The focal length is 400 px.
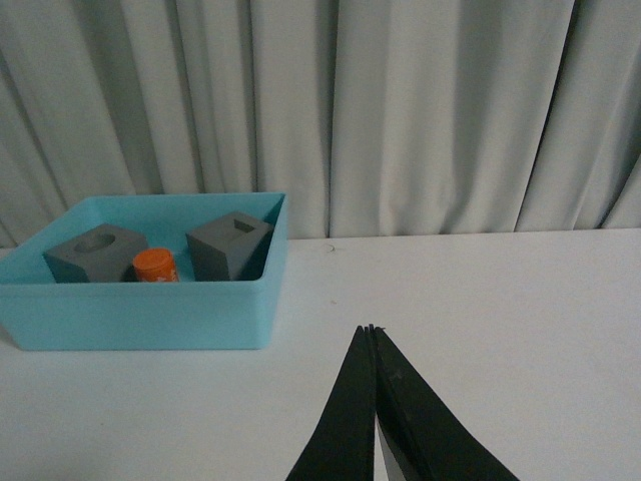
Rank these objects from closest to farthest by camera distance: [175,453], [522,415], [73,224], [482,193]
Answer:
1. [175,453]
2. [522,415]
3. [73,224]
4. [482,193]

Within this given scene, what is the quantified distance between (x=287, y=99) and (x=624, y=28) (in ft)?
1.442

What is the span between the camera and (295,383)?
426 mm

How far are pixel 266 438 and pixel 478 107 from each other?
51.1 cm

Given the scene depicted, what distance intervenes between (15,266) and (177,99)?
0.297 metres

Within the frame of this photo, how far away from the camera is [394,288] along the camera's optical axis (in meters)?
0.569

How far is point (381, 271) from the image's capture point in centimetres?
60.7

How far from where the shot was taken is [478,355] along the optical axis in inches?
17.96

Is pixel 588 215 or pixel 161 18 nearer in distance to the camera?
pixel 161 18

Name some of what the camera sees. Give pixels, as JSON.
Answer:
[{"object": "blue box", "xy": [140, 312]}]

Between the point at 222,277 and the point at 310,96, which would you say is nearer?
the point at 222,277

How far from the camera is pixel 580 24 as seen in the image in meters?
0.506

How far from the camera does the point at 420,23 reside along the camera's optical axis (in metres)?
0.508

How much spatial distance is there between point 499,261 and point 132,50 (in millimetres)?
600

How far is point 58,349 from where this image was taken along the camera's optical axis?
0.473 metres

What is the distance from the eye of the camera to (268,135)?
1.918 ft

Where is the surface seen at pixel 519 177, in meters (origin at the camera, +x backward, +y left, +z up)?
(-0.627, -0.313, 0.107)

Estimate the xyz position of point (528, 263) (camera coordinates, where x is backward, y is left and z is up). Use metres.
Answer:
(-0.616, -0.321, -0.028)
